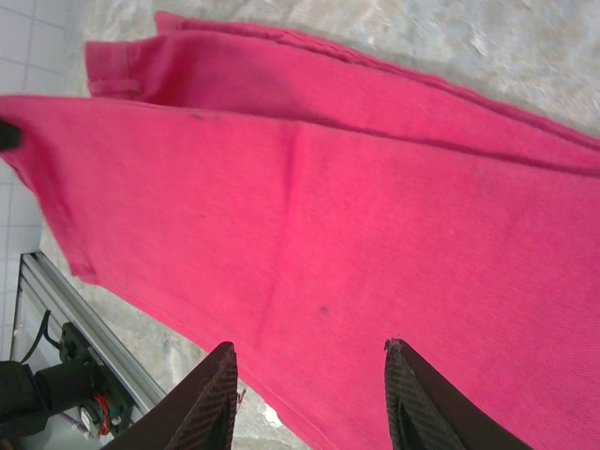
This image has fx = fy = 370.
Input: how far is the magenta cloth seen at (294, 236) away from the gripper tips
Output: About 194 mm.
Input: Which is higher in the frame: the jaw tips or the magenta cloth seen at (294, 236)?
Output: The magenta cloth seen at (294, 236).
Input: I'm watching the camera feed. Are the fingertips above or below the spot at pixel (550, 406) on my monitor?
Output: Above.
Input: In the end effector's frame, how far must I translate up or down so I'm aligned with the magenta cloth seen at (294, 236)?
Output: Down: 59 mm.
